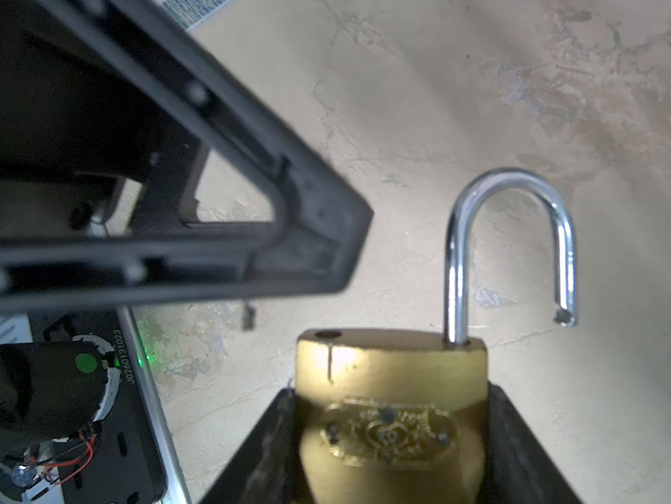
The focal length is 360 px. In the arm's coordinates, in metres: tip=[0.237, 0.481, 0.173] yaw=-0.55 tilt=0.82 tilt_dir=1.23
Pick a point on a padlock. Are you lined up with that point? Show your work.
Padlock: pixel (389, 389)
Where the gripper would land if it went straight down: (385, 414)
Offset right in the picture ≈ 0.004 m
Offset up in the picture ≈ 0.007 m
Picture right, in the arm's axes = (cos(yaw), sin(yaw)) = (cos(-0.55), sin(-0.55)) = (0.853, -0.523)
Picture up, in the arm's axes = (-sin(yaw), cos(yaw)) = (0.523, 0.853)
Move = offset right × picture right + offset up × picture up = 0.004 × (0.853, -0.523) + 0.007 × (0.523, 0.853) = (0.007, 0.004) m
New position = tip + move = (0.237, 0.481) + (0.007, 0.004) = (0.244, 0.485) m
Length of the move = √(0.007² + 0.004²) = 0.008 m
Lined up (within 0.02 m)? 0.008 < 0.02, so yes
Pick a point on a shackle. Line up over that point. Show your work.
Shackle: pixel (456, 280)
Where the gripper would land if it went straight down: (385, 414)
Offset right in the picture ≈ 0.020 m
Offset up in the picture ≈ 0.031 m
Picture right, in the arm's axes = (cos(yaw), sin(yaw)) = (cos(-0.55), sin(-0.55)) = (0.853, -0.523)
Picture up, in the arm's axes = (-sin(yaw), cos(yaw)) = (0.523, 0.853)
Move = offset right × picture right + offset up × picture up = 0.020 × (0.853, -0.523) + 0.031 × (0.523, 0.853) = (0.033, 0.016) m
New position = tip + move = (0.237, 0.481) + (0.033, 0.016) = (0.270, 0.497) m
Length of the move = √(0.033² + 0.016²) = 0.037 m
Lined up already (within 0.02 m)? 0.037 ≥ 0.02, so no
